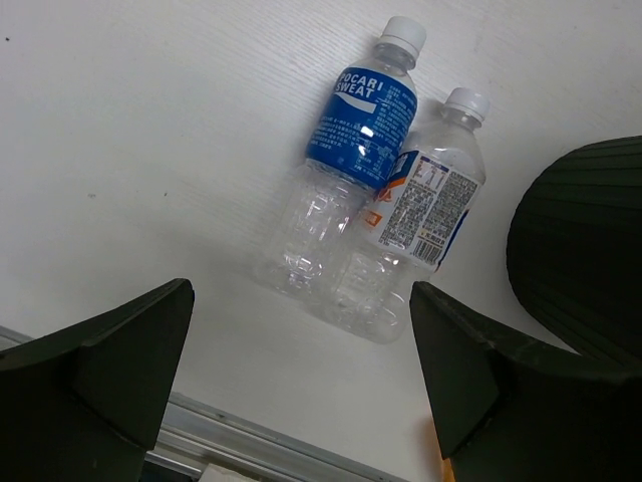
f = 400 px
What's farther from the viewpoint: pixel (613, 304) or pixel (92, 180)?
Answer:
Pixel (92, 180)
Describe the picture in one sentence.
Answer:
Two clear plastic bottles with white caps lie side by side on a pale surface, with dark gripper fingers at the bottom and a dark ribbed object on the right.
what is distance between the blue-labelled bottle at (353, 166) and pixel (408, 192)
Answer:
4.4 centimetres
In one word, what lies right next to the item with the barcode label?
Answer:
Bottle
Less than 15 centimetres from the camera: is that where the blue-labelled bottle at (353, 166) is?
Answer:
No
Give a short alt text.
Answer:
Two clear plastic bottles lying on a pale surface, seen between gripper fingers.
